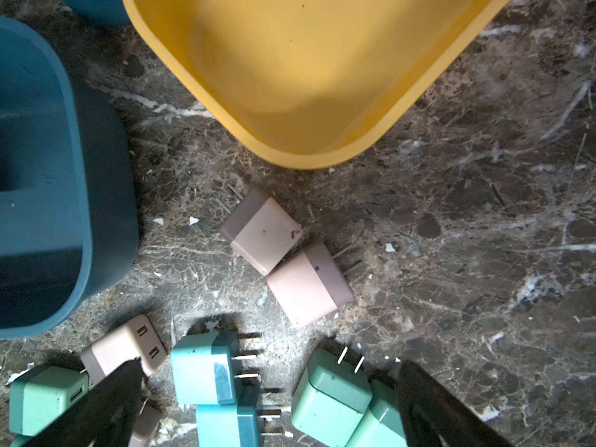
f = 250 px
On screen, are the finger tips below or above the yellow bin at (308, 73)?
The finger tips appear below the yellow bin at (308, 73) in the frame.
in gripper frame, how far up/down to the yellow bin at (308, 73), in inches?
It's 3.9 in up.
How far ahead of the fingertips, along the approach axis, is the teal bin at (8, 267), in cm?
11.0 cm or so.
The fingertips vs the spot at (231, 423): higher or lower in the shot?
In the shot, the fingertips appear higher than the spot at (231, 423).
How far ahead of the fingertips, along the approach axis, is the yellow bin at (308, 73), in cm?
14.6 cm or so.
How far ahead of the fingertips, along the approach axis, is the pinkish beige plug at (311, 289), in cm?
6.7 cm or so.
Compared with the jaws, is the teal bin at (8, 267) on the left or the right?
Left, I think.
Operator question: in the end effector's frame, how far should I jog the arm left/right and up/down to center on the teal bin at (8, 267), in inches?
Move 8.6 in left and 1.4 in down.
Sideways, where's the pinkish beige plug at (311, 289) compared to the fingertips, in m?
Should be 0.028 m right.
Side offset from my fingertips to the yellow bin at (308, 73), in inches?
Should be 1.1 in right.
